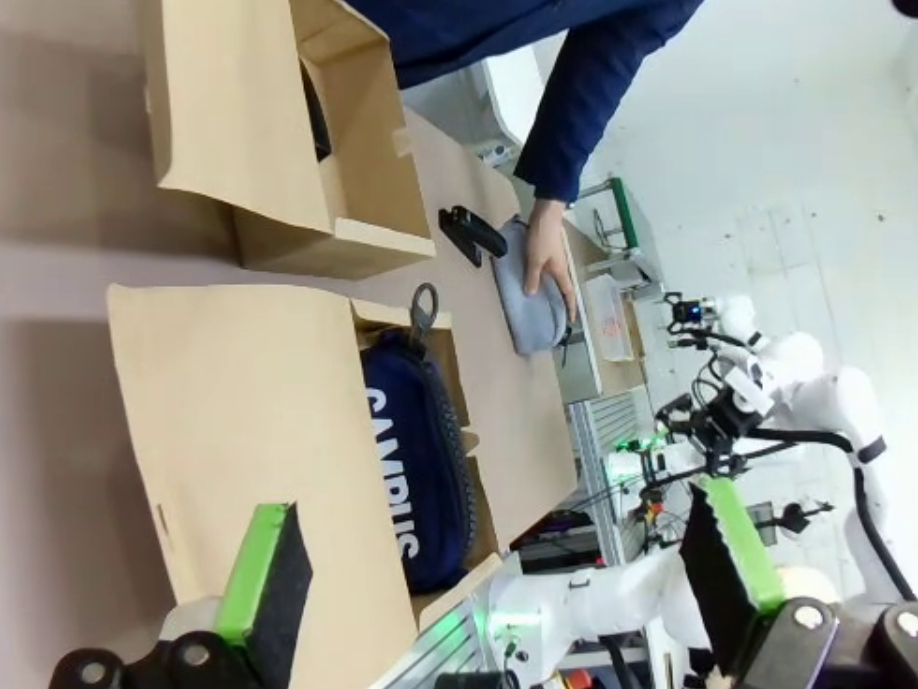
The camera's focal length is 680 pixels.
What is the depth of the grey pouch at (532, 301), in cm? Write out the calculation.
Physical size: about 23.0 cm
Endpoints: (509, 219), (546, 349)
Apparent size = sqrt((546 - 509)^2 + (349 - 219)^2) = 135 px
Depth = focal length * physical size / apparent size = 680 * 23.0 / 135 = 115.9 cm
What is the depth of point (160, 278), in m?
0.417
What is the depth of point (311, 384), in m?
0.412
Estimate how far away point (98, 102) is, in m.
0.389
